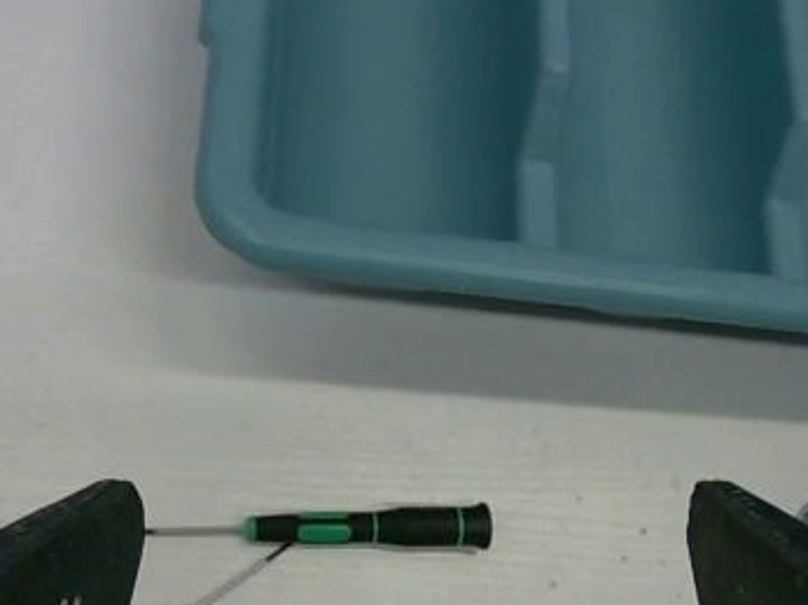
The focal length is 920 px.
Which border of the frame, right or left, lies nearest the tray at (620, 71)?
Right
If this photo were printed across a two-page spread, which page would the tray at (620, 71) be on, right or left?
Right
